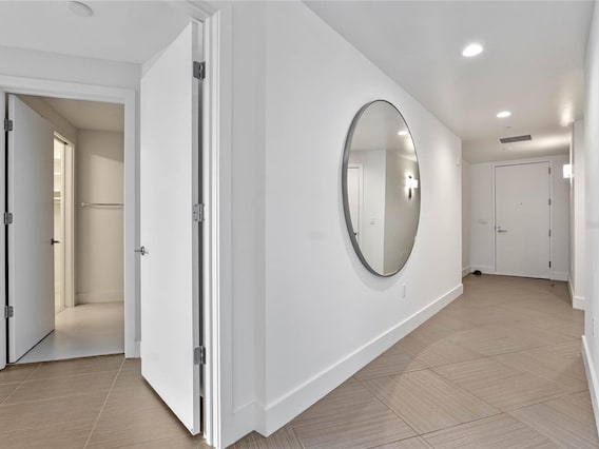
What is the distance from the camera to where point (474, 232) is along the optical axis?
7.28m

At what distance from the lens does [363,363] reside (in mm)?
2486

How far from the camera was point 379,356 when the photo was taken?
2700 millimetres

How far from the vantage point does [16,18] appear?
202cm

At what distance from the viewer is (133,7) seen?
196 centimetres

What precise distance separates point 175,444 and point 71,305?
11.1 feet

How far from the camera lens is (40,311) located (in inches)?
113

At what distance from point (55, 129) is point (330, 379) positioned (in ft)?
11.6

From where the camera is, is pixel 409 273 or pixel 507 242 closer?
pixel 409 273

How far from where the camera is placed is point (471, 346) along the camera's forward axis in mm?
2986

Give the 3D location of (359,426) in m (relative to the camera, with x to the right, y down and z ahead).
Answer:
(0.31, 1.05, 1.78)

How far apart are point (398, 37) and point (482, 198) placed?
5797 millimetres

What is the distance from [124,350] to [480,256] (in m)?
6.88

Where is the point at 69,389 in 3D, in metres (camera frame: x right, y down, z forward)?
(-1.47, 1.05, 2.10)

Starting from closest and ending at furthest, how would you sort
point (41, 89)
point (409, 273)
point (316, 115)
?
1. point (316, 115)
2. point (41, 89)
3. point (409, 273)

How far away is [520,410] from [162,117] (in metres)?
2.64

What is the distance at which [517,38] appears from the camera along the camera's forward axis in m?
2.35

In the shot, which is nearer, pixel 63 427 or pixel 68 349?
pixel 63 427

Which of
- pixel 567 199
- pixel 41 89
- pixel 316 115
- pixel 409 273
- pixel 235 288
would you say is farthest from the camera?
pixel 567 199

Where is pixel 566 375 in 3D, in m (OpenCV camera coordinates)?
(1.85, 1.05, 2.43)

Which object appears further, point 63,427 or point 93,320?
point 93,320

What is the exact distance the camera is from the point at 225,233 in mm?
1600

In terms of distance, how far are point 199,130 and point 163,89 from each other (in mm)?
460
